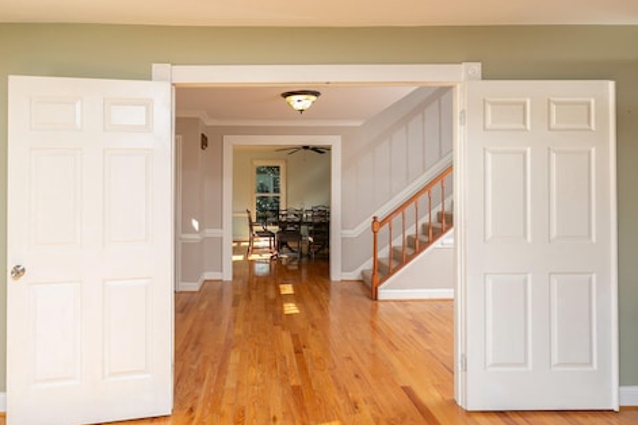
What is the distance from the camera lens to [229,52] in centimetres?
307

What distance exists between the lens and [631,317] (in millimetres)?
3135

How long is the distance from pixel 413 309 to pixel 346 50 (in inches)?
145

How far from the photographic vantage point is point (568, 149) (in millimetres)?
3029

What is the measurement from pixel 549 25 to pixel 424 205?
4.83 m

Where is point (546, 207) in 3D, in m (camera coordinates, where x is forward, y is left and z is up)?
(3.03, -1.39, 0.03)

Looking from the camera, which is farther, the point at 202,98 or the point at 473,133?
the point at 202,98

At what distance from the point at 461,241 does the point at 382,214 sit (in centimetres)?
481

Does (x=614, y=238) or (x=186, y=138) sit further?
(x=186, y=138)

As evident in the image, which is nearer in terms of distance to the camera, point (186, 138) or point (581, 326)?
point (581, 326)

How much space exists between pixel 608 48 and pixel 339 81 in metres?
1.72

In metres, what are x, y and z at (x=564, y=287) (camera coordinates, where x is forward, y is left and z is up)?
(3.03, -1.50, -0.46)

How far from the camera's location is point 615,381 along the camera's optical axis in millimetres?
3026

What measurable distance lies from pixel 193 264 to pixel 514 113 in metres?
5.04

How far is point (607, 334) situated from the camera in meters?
3.03

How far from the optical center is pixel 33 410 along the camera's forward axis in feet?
9.06

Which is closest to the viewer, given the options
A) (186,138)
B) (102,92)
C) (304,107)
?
(102,92)

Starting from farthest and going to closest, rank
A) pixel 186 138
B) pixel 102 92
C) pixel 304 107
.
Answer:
pixel 186 138, pixel 304 107, pixel 102 92

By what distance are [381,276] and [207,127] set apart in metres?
3.45

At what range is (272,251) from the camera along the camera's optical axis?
10.9 m

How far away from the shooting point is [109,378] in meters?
2.87

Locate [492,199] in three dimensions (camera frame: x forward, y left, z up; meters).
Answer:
(3.03, -1.06, 0.08)

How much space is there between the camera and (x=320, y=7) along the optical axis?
9.27ft
